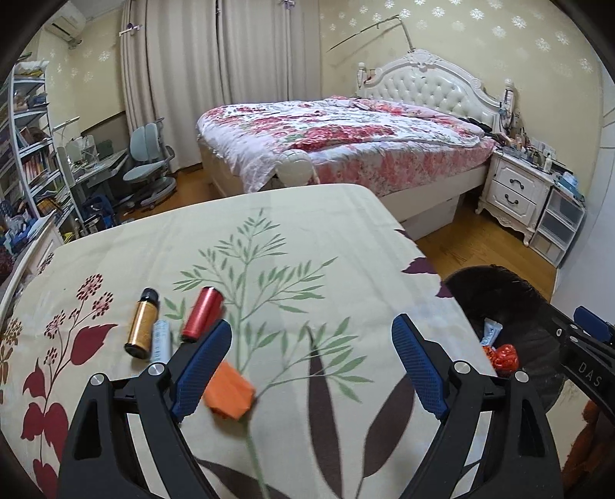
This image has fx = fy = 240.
How far away does pixel 239,93 sit from the point where this was shot (feet)?
roughly 7.2 ft
How far away does pixel 489,248 sit from the point where this was shot (feet)?
roughly 3.9 ft
How far away does pixel 142,137 sit from the point where this was shot (feet)?
roughly 5.5 ft
